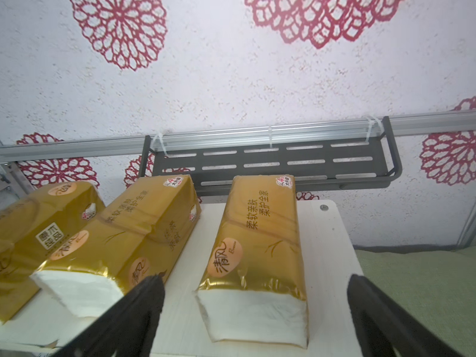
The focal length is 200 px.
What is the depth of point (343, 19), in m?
0.345
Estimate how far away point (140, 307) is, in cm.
7.8
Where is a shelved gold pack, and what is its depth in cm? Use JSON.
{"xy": [250, 293], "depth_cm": 13.9}
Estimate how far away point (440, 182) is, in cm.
48.9
